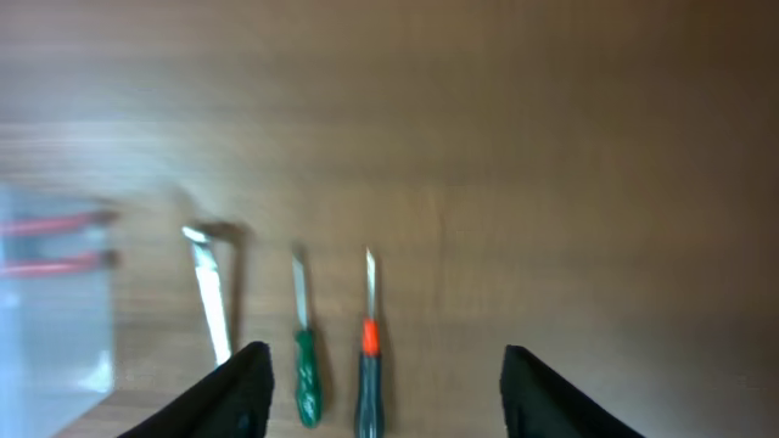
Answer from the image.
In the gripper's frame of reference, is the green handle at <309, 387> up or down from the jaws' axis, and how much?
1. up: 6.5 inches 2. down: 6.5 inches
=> 2
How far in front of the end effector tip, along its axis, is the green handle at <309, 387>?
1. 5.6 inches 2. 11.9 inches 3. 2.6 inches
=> 1
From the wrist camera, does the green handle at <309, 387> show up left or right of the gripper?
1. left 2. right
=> 1
